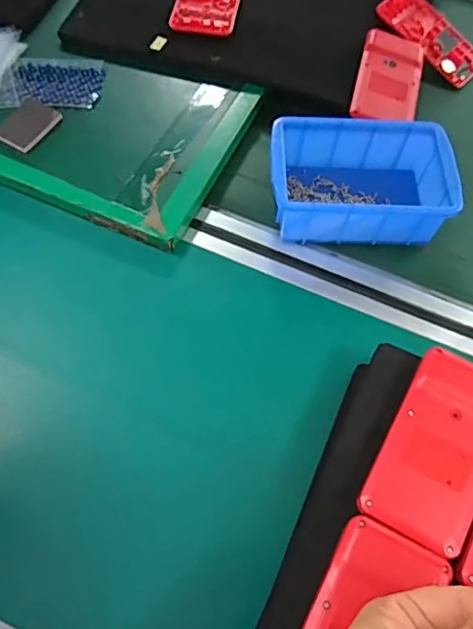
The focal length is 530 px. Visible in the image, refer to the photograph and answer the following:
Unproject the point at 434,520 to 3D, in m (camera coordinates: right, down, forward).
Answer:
(0.115, 0.120, 0.299)

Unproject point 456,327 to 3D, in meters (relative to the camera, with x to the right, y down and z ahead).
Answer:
(0.175, 0.010, 0.417)

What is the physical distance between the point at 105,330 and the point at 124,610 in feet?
0.666

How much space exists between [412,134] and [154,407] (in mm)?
318

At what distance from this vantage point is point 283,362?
15.76 inches

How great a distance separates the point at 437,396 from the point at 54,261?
0.315 meters

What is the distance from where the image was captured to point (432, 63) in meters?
0.556

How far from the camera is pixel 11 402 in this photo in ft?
1.305

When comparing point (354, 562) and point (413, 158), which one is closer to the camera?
point (354, 562)

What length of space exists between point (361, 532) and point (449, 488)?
6.1 cm

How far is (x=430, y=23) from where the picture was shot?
0.570 metres

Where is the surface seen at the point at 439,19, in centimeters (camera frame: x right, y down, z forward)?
(21.8, -31.6, 57.5)

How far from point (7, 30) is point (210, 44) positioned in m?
0.199

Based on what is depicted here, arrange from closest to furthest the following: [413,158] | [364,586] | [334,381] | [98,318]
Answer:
[364,586] → [334,381] → [98,318] → [413,158]

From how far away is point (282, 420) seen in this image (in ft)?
1.263

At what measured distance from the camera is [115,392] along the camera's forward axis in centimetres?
40.8

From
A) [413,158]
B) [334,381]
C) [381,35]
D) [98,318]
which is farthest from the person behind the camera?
[381,35]

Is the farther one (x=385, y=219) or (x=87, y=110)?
(x=87, y=110)

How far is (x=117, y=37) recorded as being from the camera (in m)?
0.532

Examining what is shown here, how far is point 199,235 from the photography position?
0.454 metres

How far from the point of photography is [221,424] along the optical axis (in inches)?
15.47

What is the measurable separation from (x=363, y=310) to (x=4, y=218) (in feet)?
1.011

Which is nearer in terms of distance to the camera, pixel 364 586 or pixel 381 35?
pixel 364 586
